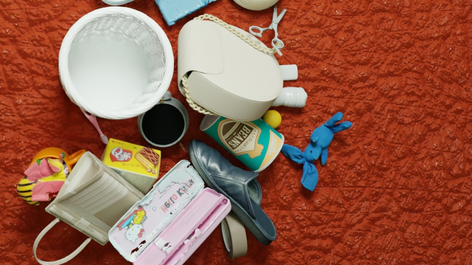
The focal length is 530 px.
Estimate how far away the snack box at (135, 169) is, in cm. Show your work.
Edge pixels: (101, 158), (158, 173)
Real size across the view ≈ 11.4 cm
Size in pixels = √((158 − 101)² + (173 − 158)²) = 59 px
Depth = focal length × real size ÷ size in pixels = 530 × 11.4 ÷ 59 = 102.4 cm
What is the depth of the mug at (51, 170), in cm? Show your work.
Edge pixels: (31, 200), (85, 150)
Real size across the view ≈ 13.8 cm
Size in pixels = √((85 − 31)² + (200 − 150)²) = 74 px
Depth = focal length × real size ÷ size in pixels = 530 × 13.8 ÷ 74 = 98.8 cm
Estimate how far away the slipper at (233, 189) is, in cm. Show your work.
Edge pixels: (190, 142), (276, 237)
Real size across the view ≈ 25.8 cm
Size in pixels = √((276 − 190)² + (237 − 142)²) = 128 px
Depth = focal length × real size ÷ size in pixels = 530 × 25.8 ÷ 128 = 106.8 cm
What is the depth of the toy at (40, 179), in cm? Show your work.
Edge pixels: (61, 149), (27, 203)
Real size across the view ≈ 11.0 cm
Size in pixels = √((61 − 27)² + (203 − 149)²) = 64 px
Depth = focal length × real size ÷ size in pixels = 530 × 11.0 ÷ 64 = 91.1 cm
